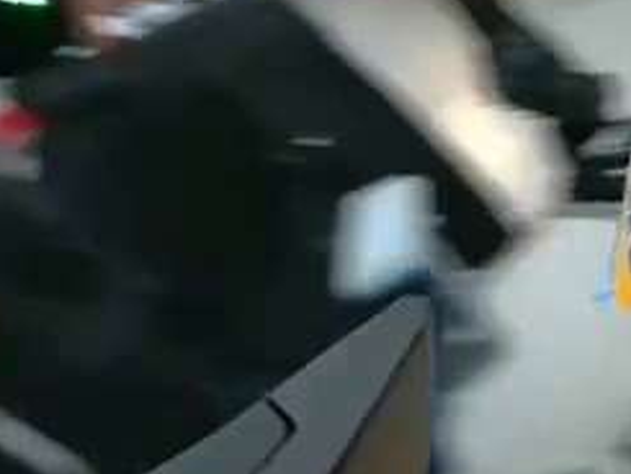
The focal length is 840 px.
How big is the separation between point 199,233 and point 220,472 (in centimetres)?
130.9

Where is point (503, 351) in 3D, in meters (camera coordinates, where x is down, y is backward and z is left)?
(0.185, -1.322, -0.306)

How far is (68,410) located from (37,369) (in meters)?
0.048

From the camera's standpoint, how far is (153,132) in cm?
131.0

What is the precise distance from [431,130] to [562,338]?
0.919 meters

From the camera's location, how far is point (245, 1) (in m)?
1.243

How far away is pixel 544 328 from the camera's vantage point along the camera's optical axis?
82.94 inches

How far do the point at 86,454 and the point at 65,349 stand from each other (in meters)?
0.097

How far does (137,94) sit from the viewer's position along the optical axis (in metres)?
1.293

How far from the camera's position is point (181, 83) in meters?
1.282

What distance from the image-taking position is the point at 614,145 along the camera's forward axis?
69.9 cm

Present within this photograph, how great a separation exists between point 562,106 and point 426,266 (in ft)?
1.197

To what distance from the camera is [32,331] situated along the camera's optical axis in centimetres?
78.2

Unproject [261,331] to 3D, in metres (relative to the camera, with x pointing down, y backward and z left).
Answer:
(0.152, -1.418, 0.080)

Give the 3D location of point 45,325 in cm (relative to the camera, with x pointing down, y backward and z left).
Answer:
(7.6, -79.3, 23.1)

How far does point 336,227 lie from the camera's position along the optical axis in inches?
51.84

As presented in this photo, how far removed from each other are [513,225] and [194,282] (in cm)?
54.6

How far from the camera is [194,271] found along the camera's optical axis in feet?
4.561
